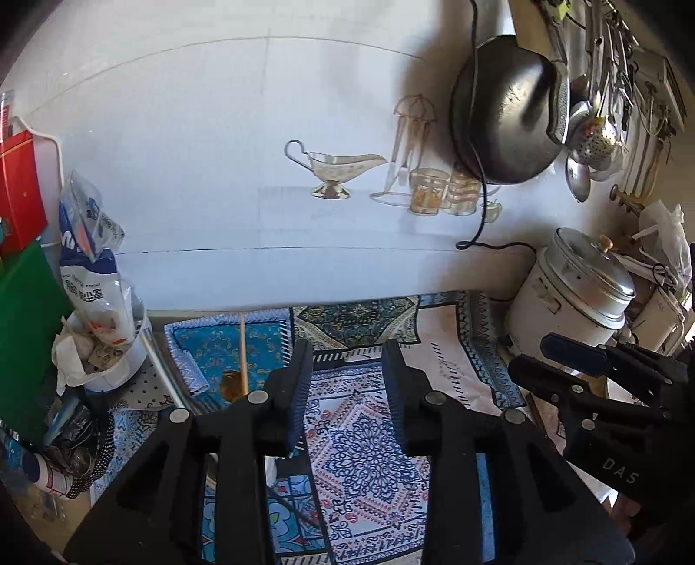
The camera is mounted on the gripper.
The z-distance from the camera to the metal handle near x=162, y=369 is 0.19 m.
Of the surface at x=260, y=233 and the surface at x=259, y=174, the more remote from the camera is the surface at x=260, y=233.
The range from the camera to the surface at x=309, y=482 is 0.27 m.
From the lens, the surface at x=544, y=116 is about 0.23 m away.
